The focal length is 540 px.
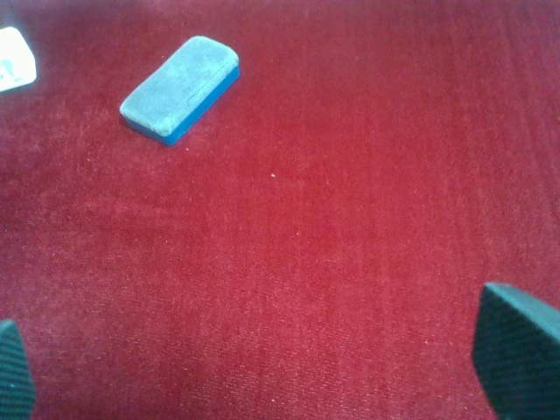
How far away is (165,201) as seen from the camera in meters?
0.443

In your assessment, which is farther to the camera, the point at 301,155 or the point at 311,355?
the point at 301,155

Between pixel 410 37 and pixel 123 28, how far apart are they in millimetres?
297

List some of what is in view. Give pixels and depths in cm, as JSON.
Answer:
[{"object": "white box", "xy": [13, 57], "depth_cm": 50.7}]

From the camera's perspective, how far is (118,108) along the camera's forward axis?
0.505 meters

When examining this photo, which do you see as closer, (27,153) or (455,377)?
(455,377)

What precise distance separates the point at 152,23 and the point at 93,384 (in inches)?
15.05

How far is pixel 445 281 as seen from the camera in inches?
15.31

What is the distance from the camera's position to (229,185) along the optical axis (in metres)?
0.449

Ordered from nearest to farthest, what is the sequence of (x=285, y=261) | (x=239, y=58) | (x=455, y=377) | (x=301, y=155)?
(x=455, y=377), (x=285, y=261), (x=301, y=155), (x=239, y=58)

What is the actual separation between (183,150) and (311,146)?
11.3cm

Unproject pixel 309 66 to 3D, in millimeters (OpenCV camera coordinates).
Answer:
(23, -150, 523)

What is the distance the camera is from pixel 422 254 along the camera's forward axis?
40.2 centimetres

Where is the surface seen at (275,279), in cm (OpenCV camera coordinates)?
(-0.8, 4.3, 39.8)

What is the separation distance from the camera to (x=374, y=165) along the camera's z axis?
1.481 ft

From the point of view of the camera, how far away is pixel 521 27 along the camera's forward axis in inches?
21.05

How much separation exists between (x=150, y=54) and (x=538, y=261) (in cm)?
40.5

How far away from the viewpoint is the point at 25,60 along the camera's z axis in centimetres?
51.7
